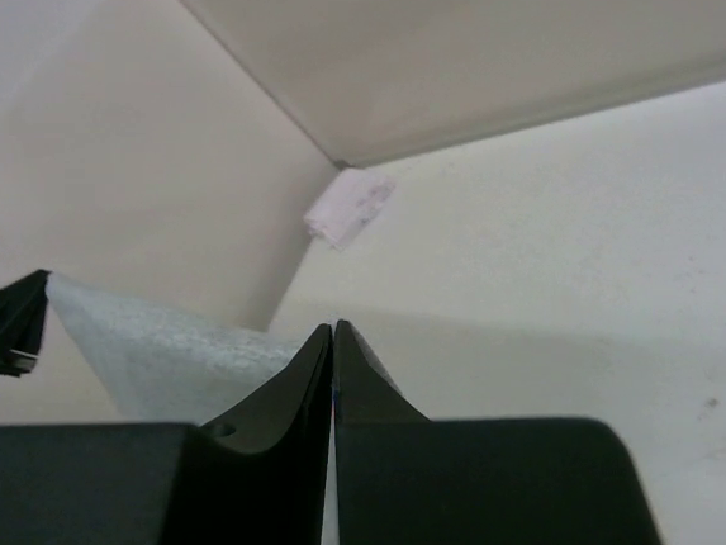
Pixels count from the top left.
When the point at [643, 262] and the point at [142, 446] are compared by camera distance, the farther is the point at [643, 262].
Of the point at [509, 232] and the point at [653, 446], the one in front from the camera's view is the point at [653, 446].
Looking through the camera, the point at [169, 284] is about 90.9 centimetres away.
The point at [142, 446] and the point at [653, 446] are 52.2 centimetres apart.
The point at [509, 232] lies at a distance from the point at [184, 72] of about 67.4 centimetres.
